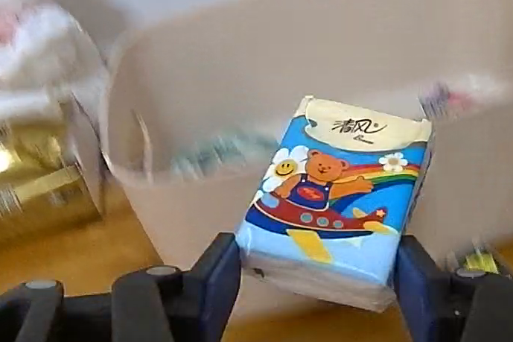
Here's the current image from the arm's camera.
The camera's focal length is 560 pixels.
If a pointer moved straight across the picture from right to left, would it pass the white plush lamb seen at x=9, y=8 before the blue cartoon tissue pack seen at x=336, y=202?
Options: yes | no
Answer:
no
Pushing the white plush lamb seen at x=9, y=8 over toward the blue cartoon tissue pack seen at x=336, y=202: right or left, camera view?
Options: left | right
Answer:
right
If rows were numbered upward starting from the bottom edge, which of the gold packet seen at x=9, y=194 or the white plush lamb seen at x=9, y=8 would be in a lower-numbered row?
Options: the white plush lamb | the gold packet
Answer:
the gold packet
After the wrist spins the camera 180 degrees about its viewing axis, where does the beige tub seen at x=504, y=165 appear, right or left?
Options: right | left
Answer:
left
